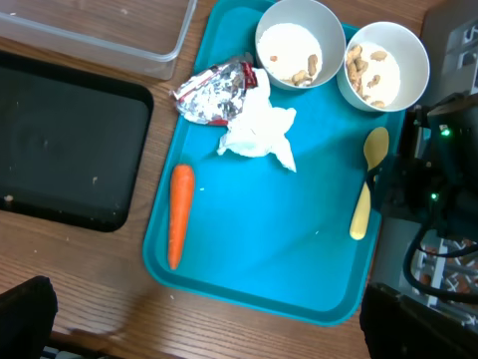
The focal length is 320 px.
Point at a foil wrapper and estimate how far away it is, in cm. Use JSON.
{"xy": [209, 96], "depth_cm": 41.4}
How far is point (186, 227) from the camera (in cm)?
42.3
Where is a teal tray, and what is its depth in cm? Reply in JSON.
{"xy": [273, 259], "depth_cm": 44.1}
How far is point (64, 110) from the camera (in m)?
0.42
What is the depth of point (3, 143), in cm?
41.6
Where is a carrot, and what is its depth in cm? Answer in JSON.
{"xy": [182, 179], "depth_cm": 40.8}
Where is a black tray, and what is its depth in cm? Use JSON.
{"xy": [25, 140], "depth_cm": 41.9}
